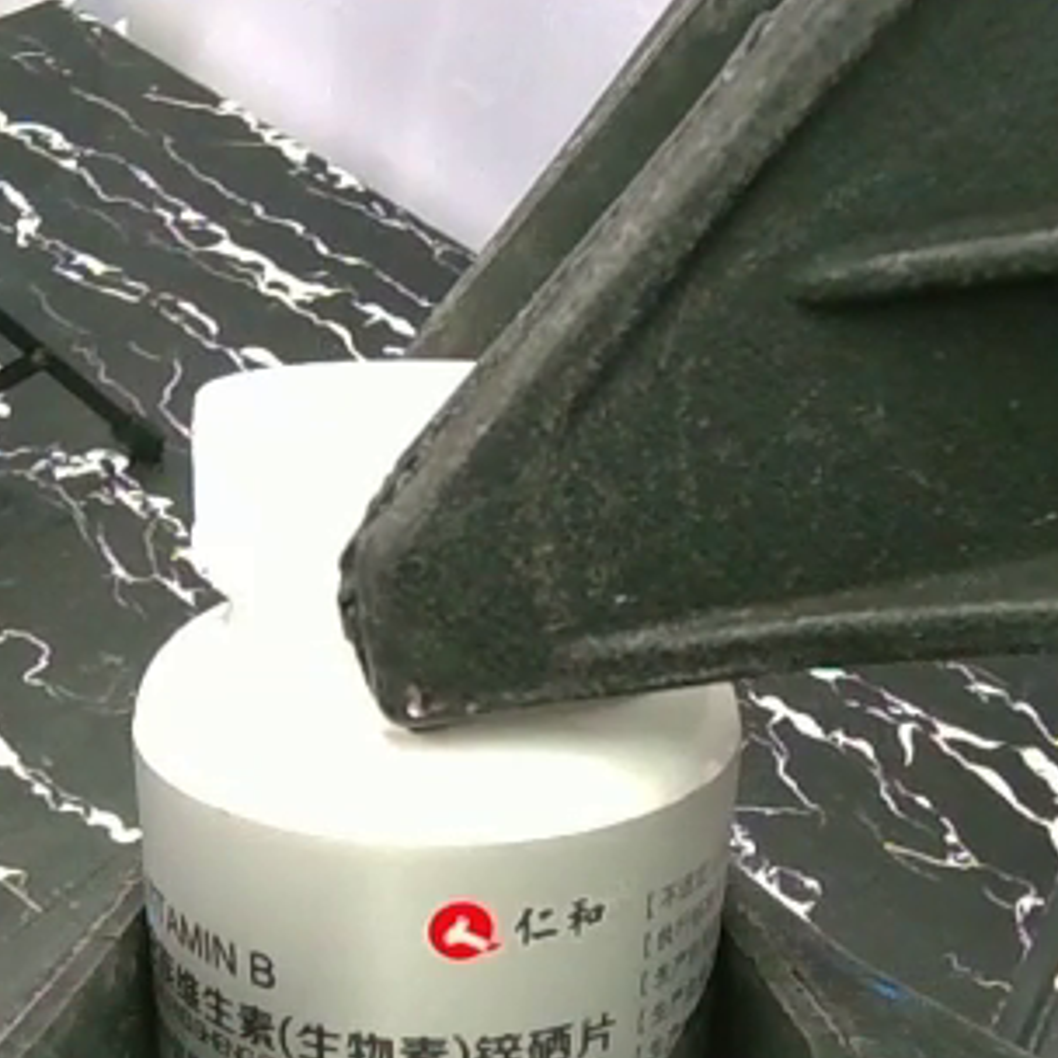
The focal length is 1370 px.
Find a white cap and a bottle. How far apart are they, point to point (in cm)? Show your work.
White cap: at (294, 447), depth ~ 9.4 cm
Bottle: at (433, 944), depth ~ 9.7 cm
Difference across the image ~ 3.6 cm
Depth difference = 9.7 - 9.4 = 0.3 cm
Distance = sqrt(difference across the image**2 + depth difference**2) = sqrt(3.6**2 + 0.3**2) = 3.6 cm
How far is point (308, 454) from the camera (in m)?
0.094
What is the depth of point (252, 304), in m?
0.663
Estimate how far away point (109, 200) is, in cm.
68.6
